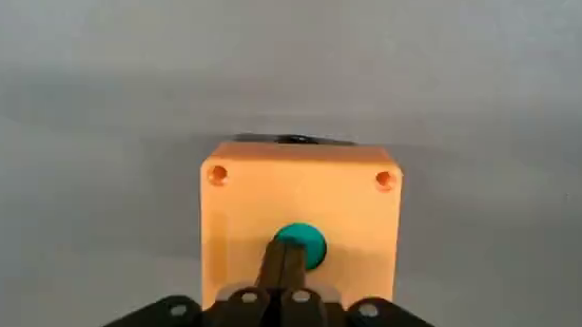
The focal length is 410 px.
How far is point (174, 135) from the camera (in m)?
0.24
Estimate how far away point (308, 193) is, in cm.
16.1
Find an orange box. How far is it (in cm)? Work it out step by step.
Pixel: (259, 188)
Edge pixels: (201, 224), (398, 224)
Size in the image = 398 − 201 = 197 px
Real size ≈ 7.8 cm
Distance from the camera = focal length × real size ÷ size in the image = 410 × 7.8 ÷ 197 = 16.2 cm
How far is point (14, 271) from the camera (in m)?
0.25
